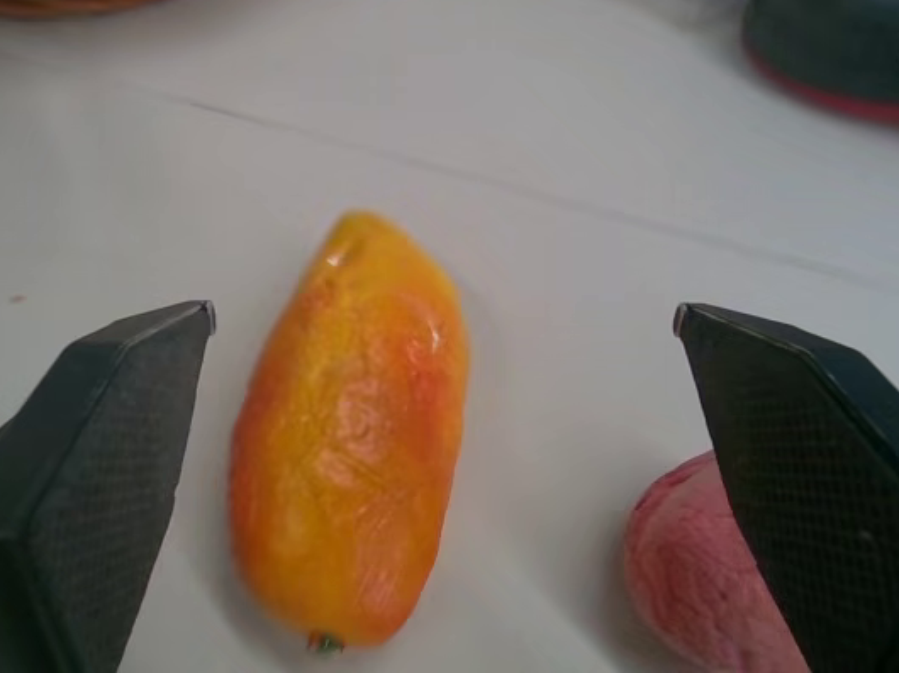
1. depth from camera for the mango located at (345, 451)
15 centimeters
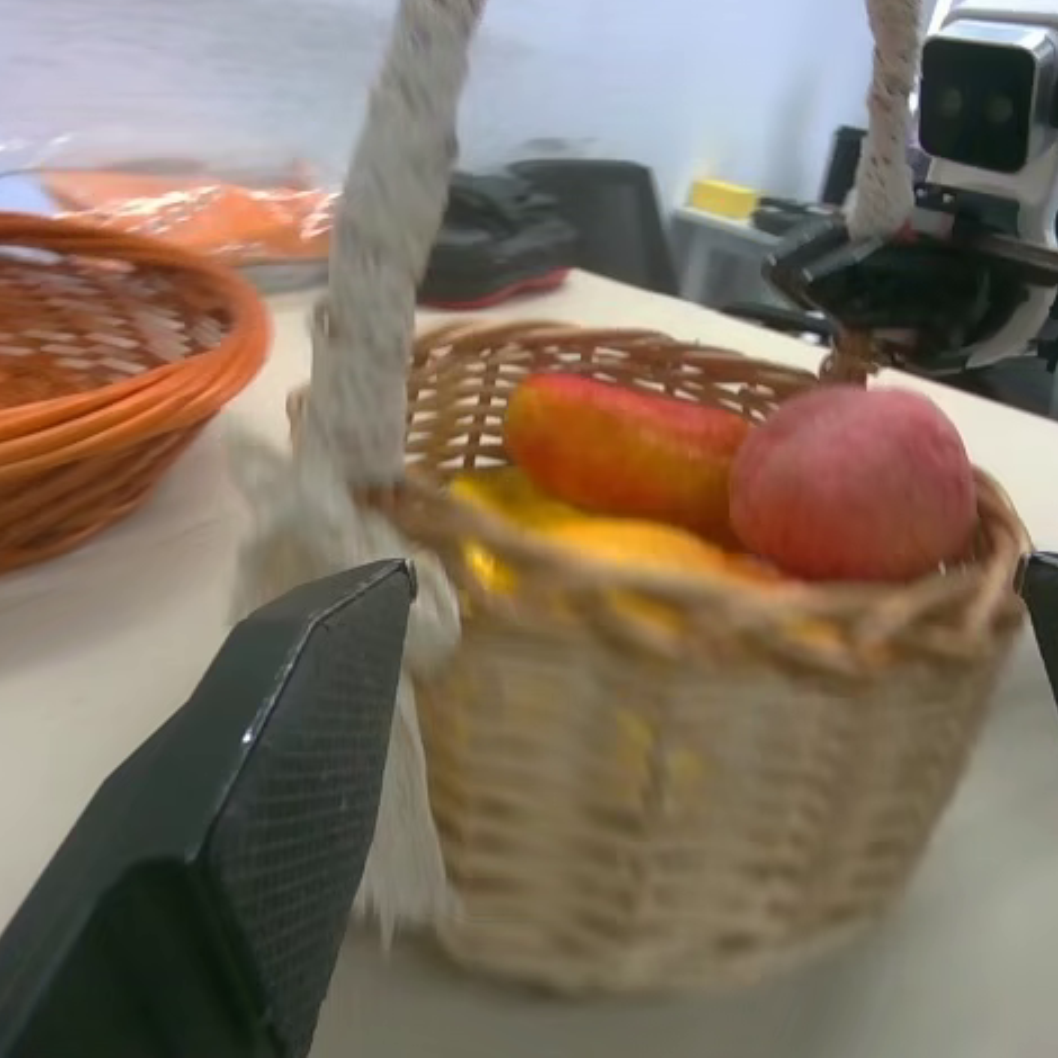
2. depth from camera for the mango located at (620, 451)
28 centimeters
